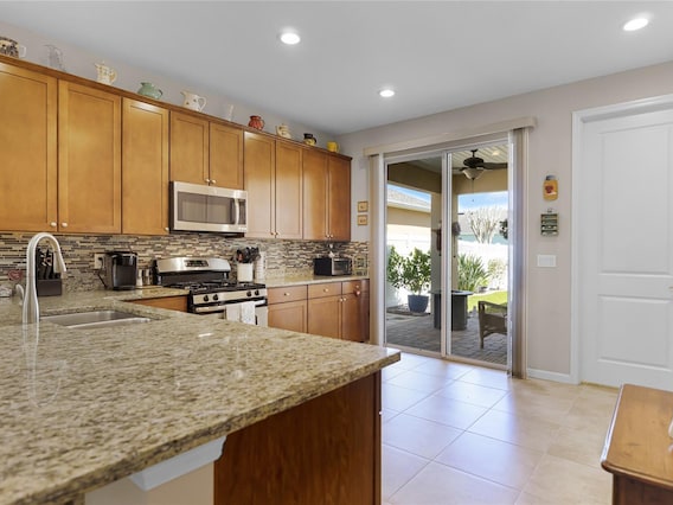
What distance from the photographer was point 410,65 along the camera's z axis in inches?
125

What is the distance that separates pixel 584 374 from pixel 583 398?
0.43 m

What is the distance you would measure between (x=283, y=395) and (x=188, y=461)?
201 mm

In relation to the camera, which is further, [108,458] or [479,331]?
[479,331]

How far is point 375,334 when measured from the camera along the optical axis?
483 cm

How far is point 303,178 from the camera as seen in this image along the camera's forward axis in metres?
4.45

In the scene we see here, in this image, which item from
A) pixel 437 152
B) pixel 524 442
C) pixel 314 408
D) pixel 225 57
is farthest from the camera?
pixel 437 152

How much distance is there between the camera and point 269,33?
2.74 meters

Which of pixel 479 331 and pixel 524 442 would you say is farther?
pixel 479 331

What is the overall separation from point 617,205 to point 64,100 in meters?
4.22

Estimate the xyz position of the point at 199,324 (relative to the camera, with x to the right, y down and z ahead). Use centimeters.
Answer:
(-55, 29, 164)

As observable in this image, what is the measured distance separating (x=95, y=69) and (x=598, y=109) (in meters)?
4.02

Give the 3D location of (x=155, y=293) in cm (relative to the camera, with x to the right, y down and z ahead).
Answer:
(-130, 30, 295)

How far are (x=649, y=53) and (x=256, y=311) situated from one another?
3643mm

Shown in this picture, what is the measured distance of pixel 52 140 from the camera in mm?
2664

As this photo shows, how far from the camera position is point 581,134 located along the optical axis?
11.4ft

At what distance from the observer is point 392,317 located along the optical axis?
16.0 feet

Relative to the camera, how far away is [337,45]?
287cm

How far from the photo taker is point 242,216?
3.80 m

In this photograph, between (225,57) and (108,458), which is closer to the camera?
(108,458)

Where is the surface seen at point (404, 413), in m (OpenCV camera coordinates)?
(0.49, 1.15, 2.90)

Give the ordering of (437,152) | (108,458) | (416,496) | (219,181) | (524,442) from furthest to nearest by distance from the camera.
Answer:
(437,152) > (219,181) > (524,442) > (416,496) > (108,458)

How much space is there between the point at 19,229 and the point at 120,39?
57.0 inches
